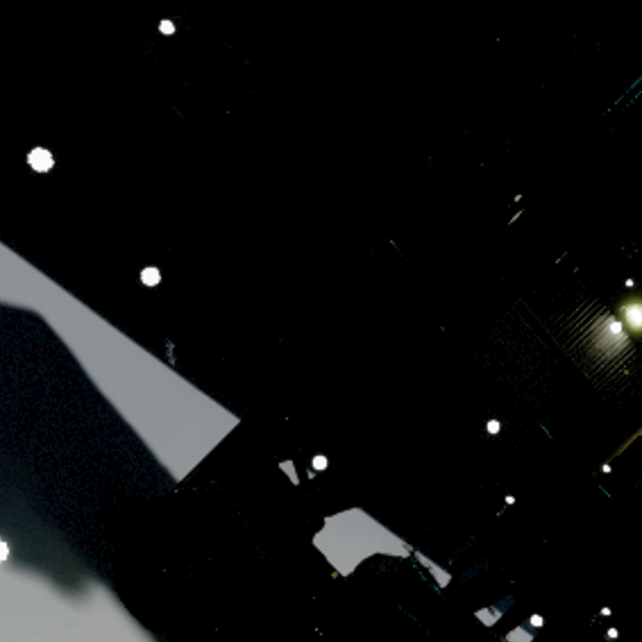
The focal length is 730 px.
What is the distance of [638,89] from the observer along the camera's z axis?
413 cm

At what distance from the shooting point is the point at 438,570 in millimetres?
9175

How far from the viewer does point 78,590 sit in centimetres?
363

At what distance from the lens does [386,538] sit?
849cm
